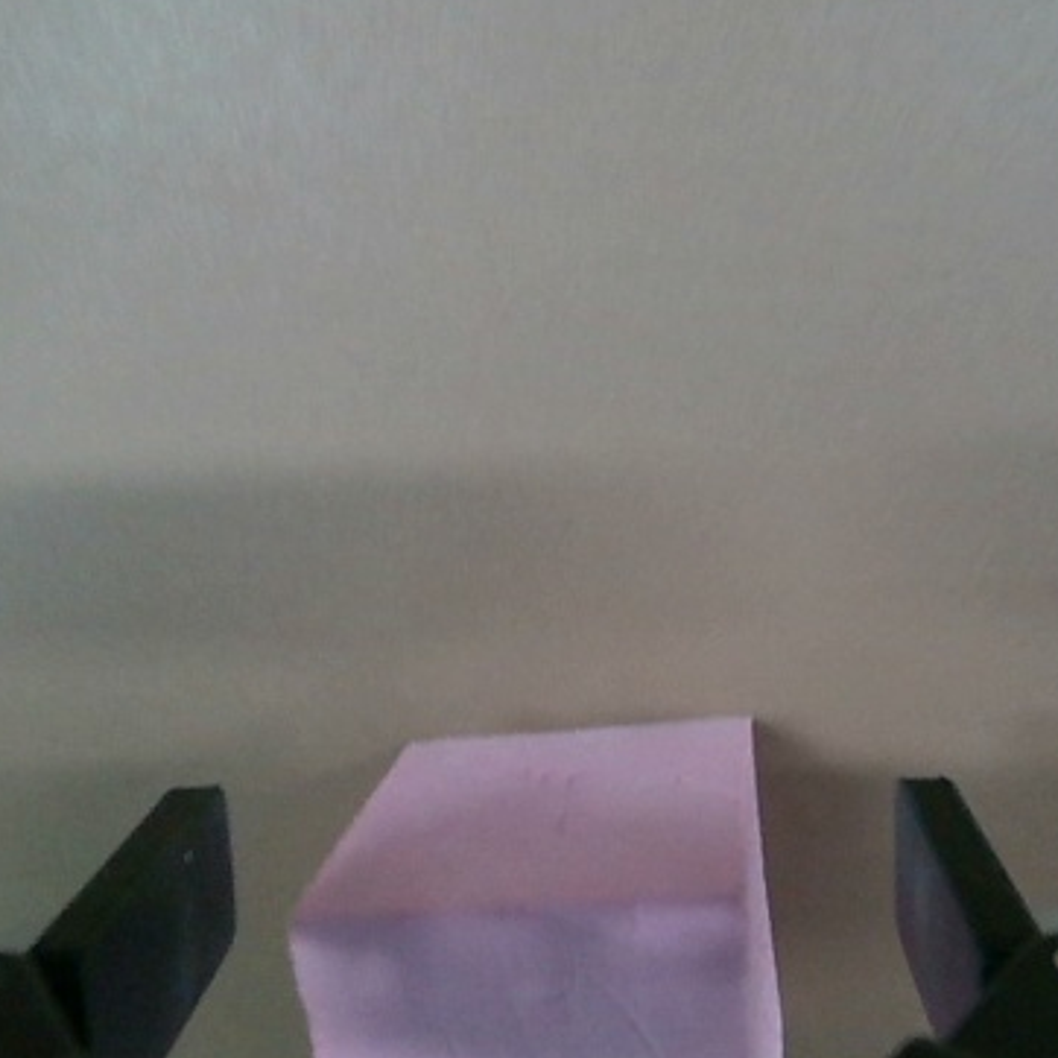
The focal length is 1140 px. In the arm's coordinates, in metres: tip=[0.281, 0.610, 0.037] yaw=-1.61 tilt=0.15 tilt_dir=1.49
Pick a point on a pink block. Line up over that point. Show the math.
Pink block: at (539, 907)
Going straight down, the gripper lands at: (617, 686)
Error right in the image: about 0.000 m
Error up in the image: about -0.006 m
Image right, in the arm's axes = (cos(yaw), sin(yaw)) = (cos(-1.61), sin(-1.61)) = (-0.039, -0.999)
Image up, in the arm's axes = (-sin(yaw), cos(yaw)) = (0.999, -0.039)
Move = error right * image right + error up * image up = 0.000 * (-0.039, -0.999) + (-0.006) * (0.999, -0.039) = (-0.006, 0.000) m
Target = tip + move = (0.281, 0.610) + (-0.006, 0.000) = (0.275, 0.610) m
Distance to move = sqrt((-0.006)^2 + 0.000^2) = 0.006 m
Lined up before moving (within 0.02 m)? 0.006 < 0.02, so yes
